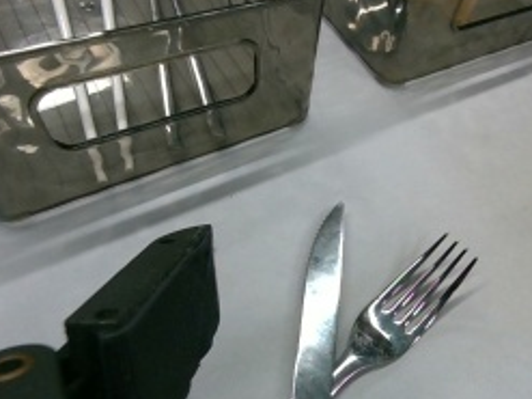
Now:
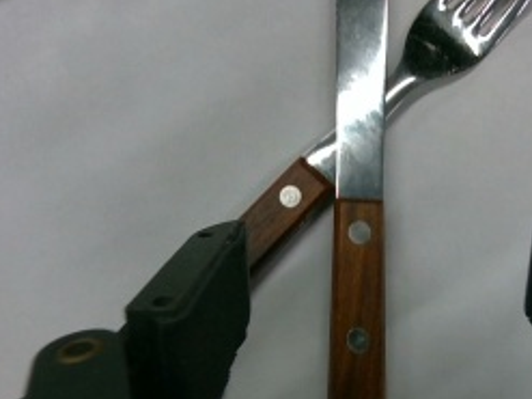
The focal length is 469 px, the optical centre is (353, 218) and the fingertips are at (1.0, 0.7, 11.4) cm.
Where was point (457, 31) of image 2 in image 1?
[389, 328]
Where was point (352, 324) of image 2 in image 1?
out of view
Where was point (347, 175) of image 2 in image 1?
out of view
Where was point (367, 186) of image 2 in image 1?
out of view
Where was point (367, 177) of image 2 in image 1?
out of view
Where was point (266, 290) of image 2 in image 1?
out of view
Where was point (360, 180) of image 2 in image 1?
out of view
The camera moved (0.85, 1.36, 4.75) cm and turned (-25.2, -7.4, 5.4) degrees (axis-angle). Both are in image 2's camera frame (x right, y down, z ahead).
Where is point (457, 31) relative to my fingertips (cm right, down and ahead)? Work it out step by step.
Same point in image 1: (389, 328)
Lens distortion: small
With the camera's turn undone = (389, 328) rotated by (25.2, 7.4, -5.4) degrees = (452, 111)
Disparity in y = 111 - 31 = 80 px
Pixels from centre = 111 - 218 = -107 px
Depth = (focal length * move down - pixels from centre * move ahead) / disparity = (469 * 1.36 - (-107) * 4.75) / 80 = (637.84 - (-508.25)) / 80 = 1146.09 / 80 = 14.3 cm
Right of the camera = (x - centre x) * depth / focal length = (457 - 353) * 14.3 / 469 = 3.2 cm
Down from the camera = (y - centre y) * depth / focal length = (31 - 218) * 14.3 / 469 = -5.7 cm
From the fingertips = (right, down, depth) - fingertips = (3.2, -5.7, 14.3) - (1.0, 0.7, 11.4) = (2.2, -6.4, 2.9) cm
Would the fingertips close on that exact spot? no
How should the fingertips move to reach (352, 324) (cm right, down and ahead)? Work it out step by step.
Same point in image 1: out of view, so can't triangulate
Depth by eye ≈ 12.3 cm
Right of the camera = (x - centre x) * depth / focal length = (352 - 353) * 12.3 / 469 = 0.0 cm
Down from the camera = (y - centre y) * depth / focal length = (324 - 218) * 12.3 / 469 = 2.8 cm
From the fingertips = (right, down, depth) - fingertips = (0.0, 2.8, 12.3) - (1.0, 0.7, 11.4) = (-1.0, 2.1, 0.9) cm
Would the fingertips close on that exact spot? no
